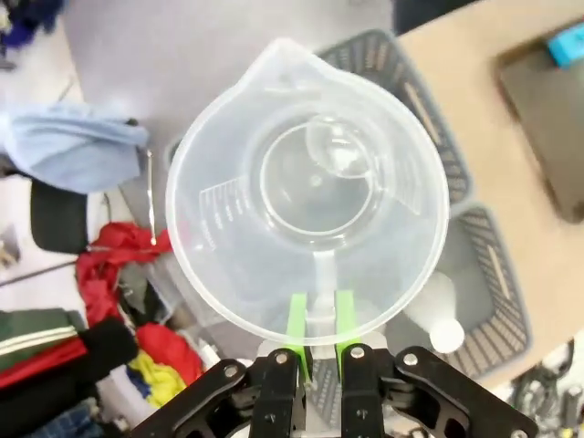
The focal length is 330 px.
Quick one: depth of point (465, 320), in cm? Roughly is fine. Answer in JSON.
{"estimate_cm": 45}
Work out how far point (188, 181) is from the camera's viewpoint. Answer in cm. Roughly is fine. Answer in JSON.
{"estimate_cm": 12}
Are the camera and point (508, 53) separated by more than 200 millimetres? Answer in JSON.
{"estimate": true}
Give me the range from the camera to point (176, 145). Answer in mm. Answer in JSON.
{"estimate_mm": 383}
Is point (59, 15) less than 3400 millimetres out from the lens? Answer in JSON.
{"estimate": true}
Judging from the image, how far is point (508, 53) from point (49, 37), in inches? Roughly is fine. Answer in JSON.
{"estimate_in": 103}
